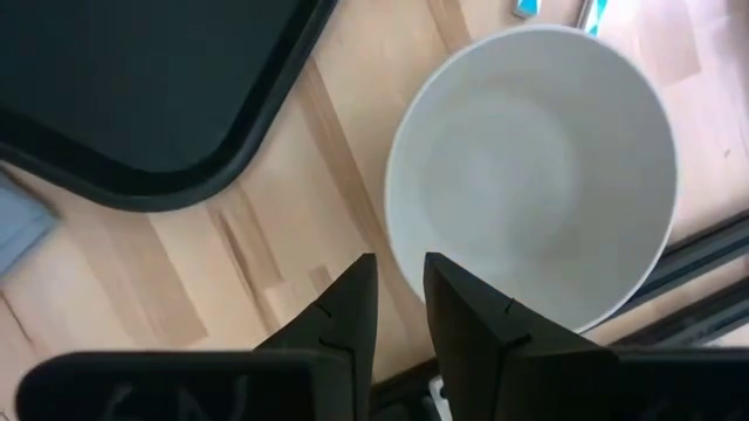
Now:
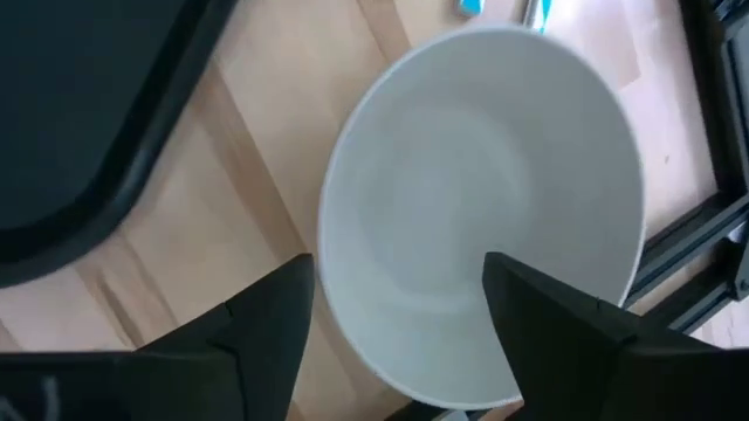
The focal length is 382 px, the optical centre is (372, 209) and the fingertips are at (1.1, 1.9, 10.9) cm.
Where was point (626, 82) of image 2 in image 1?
[685, 76]
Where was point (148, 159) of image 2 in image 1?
[261, 130]
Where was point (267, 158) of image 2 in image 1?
[348, 133]
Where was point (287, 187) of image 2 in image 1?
[362, 160]
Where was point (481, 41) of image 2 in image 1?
[528, 38]
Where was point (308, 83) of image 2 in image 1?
[383, 71]
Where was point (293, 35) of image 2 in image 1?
[374, 31]
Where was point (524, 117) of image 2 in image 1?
[571, 108]
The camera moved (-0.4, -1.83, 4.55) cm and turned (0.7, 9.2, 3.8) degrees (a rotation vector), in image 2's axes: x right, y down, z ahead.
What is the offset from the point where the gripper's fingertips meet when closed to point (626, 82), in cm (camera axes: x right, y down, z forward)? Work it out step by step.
In image 1: (685, 76)
Lens distortion: small
With the camera's turn undone = (685, 76) rotated by (-0.7, -9.2, -3.8) degrees = (585, 78)
Shift in x = 585 − 626 = -41 px
Pixels from centre = 585 − 372 = 213 px
Depth = (focal length × move right − pixels from centre × move ahead) / shift = (382 × (-0.4) − 213 × 4.55) / (-41) = (-152.8 − 969.15) / (-41) = -1121.95 / (-41) = 27.4 cm
Right of the camera ≈ 18.5 cm
Down from the camera ≈ -9.2 cm
Offset = (right, down, depth) − fingertips = (18.5, -9.2, 27.4) − (1.1, 1.9, 10.9) = (17.4, -11.1, 16.5) cm
Between the fingers? no
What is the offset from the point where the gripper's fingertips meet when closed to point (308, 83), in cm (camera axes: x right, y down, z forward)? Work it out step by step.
In image 1: (383, 71)
Lens distortion: small
With the camera's turn undone = (383, 71) rotated by (-0.7, -9.2, -3.8) degrees = (312, 76)
Shift in y = 76 − 83 = -7 px, too small to triangulate
Depth by eye ≈ 20.0 cm
Right of the camera = (x − centre x) × depth / focal length = (308 − 372) × 20.0 / 382 = -3.4 cm
Down from the camera = (y − centre y) × depth / focal length = (83 − 209) × 20.0 / 382 = -6.6 cm
Offset = (right, down, depth) − fingertips = (-3.4, -6.6, 20.0) − (1.1, 1.9, 10.9) = (-4.5, -8.5, 9.1) cm
Between the fingers? no
